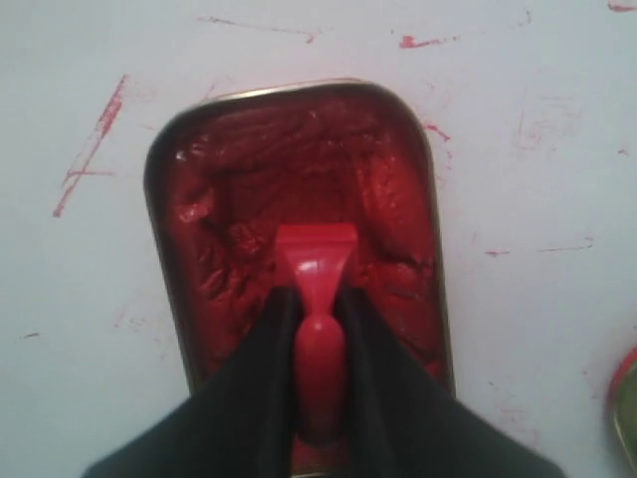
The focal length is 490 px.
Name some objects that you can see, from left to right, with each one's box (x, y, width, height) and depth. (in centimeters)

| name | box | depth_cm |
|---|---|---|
| rectangular metal tray | [143, 80, 312, 313] | 14.2 |
| red wax | [164, 92, 282, 290] | 15.1 |

